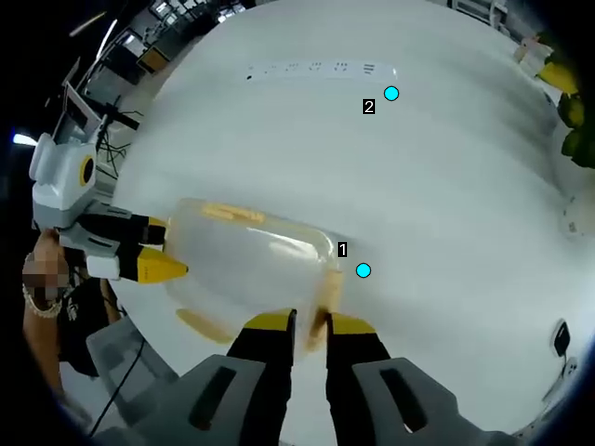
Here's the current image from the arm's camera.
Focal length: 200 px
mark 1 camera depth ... 18.7 cm.
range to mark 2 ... 19.8 cm.
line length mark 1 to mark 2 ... 22.8 cm.
